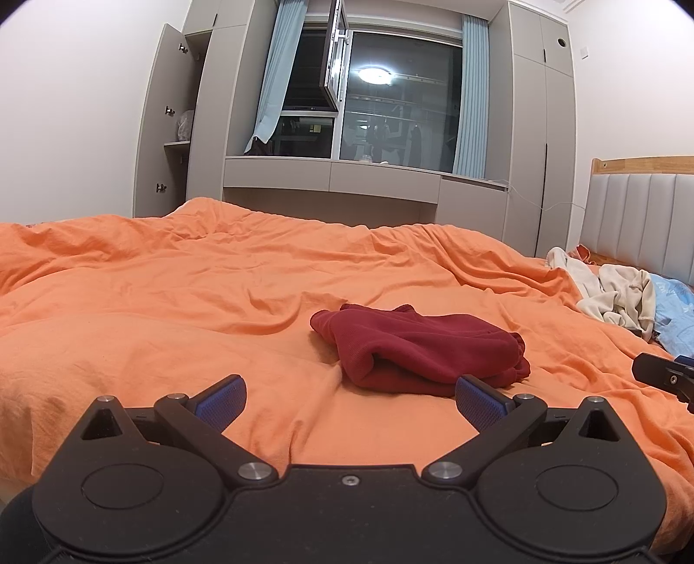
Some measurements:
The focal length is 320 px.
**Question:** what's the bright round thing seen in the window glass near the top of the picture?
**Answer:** a reflection of a light

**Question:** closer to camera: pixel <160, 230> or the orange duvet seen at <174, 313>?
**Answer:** The orange duvet seen at <174, 313> is closer to the camera.

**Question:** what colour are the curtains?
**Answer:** light blue

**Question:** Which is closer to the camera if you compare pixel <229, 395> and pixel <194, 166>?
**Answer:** Pixel <229, 395> is the nearer one.

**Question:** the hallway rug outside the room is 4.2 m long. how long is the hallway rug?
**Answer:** the hallway rug is 4.2 m long.

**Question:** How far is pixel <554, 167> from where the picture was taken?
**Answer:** Around 181.3 centimetres.

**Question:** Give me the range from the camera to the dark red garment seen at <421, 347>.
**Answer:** The depth is 30.7 centimetres.

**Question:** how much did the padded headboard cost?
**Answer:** i can't tell its price from the photo.

